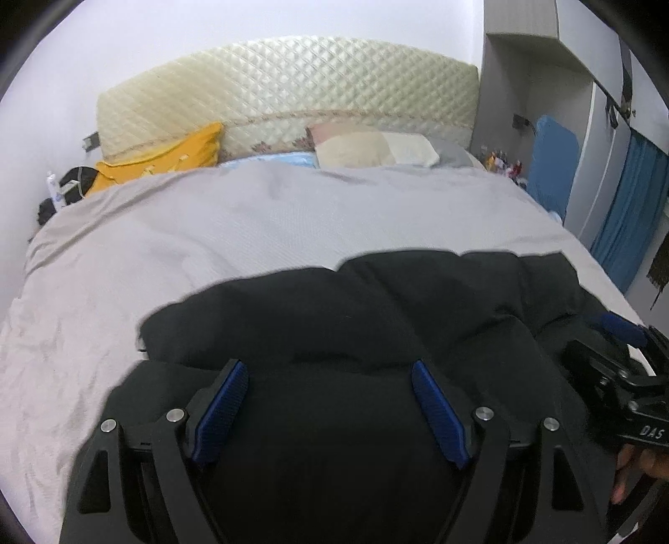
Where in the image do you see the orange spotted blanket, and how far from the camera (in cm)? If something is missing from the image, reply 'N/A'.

N/A

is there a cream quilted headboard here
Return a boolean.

True

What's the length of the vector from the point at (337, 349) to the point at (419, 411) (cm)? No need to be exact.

The vector from the point at (337, 349) to the point at (419, 411) has a length of 5 centimetres.

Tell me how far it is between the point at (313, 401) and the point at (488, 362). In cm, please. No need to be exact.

The direct distance between the point at (313, 401) and the point at (488, 362) works out to 8 centimetres.

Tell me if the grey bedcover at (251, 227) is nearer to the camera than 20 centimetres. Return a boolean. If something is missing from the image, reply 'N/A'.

False

